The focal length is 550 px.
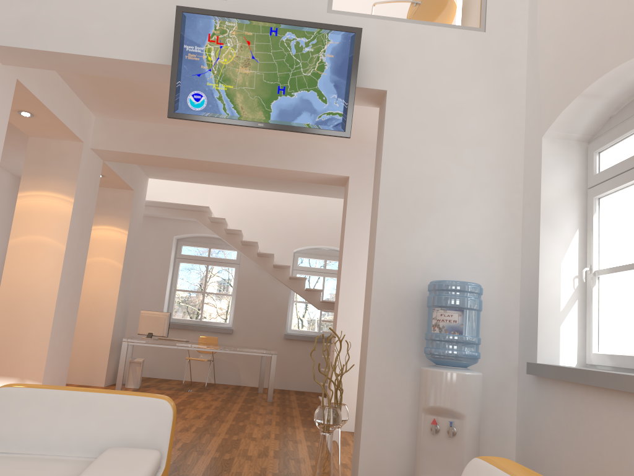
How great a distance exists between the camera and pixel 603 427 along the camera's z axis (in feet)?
9.57

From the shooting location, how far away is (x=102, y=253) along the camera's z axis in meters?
8.41

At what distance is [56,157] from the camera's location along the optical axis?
636 cm

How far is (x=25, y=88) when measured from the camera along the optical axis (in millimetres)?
4979

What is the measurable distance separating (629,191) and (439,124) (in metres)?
1.46

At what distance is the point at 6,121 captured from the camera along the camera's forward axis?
15.4ft

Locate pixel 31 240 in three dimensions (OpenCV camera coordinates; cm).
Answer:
(-322, 3, 618)

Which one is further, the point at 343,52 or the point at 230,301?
the point at 230,301

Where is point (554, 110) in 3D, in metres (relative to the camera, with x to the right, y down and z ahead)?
(1.68, -0.90, 3.87)

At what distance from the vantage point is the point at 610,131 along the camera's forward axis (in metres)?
3.76

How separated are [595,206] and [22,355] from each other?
5.77 metres

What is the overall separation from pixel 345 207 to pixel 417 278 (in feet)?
9.28

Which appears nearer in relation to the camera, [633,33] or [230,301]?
[633,33]

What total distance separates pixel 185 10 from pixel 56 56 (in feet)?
3.71

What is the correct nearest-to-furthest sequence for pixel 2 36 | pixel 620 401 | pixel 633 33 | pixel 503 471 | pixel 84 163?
pixel 503 471, pixel 620 401, pixel 633 33, pixel 2 36, pixel 84 163

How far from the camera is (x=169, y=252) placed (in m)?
10.4

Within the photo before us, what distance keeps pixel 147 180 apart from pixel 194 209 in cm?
95

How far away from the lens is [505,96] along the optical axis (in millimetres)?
4393

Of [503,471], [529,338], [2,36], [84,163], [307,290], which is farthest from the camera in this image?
[307,290]

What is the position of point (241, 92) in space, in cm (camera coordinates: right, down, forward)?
(-57, -109, 413)

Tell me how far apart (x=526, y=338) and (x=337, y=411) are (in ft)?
4.77

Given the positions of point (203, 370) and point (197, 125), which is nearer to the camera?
point (197, 125)

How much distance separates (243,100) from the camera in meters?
4.14
